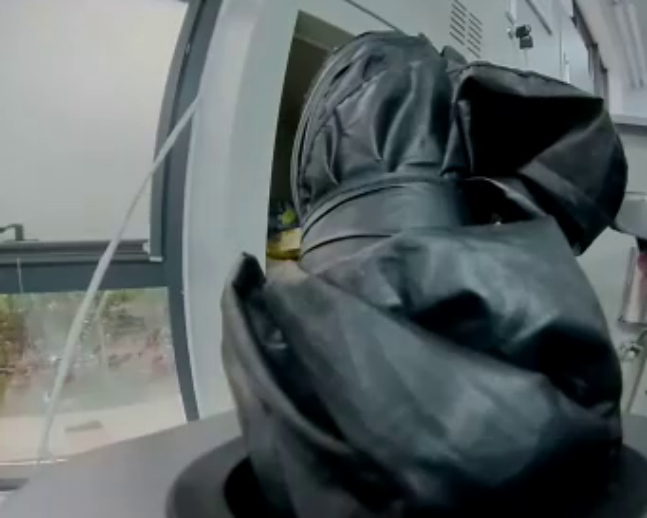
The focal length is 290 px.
Q: How far back from the surface at (630, 340) is the surface at (526, 40) along the optical axis? Round it. Reply in plain English.
A: The surface at (526, 40) is farther by 10cm.
Q: how far apart the surface at (194, 93) and the surface at (431, 18)
Round it. Reply in plain English.
A: Straight line: 71cm.
Q: Tell me: the surface at (431, 18) or the surface at (596, 57), which is nearer the camera? Reply in plain English.
A: The surface at (431, 18) is nearer.
Q: How distant is the surface at (630, 340) from the surface at (350, 18)? Round it. Reply in plain English.
A: Around 45cm.
Q: Using depth, how far is the surface at (549, 14) from the surface at (526, 40)? Round it. Reply in plain English.
A: About 26cm, straight-line.
Q: How far into the scene is the surface at (194, 93), counting from the camera? Round it. Reply in plain English.
A: It's about 74cm away.
Q: What's the camera depth reading for the surface at (549, 14)? Round it. Reply in plain English.
A: Looks like 37cm.
Q: Please tell me the depth of the surface at (350, 18) as seen from the camera. Round it. Reply in plain English.
A: Depth: 21cm.
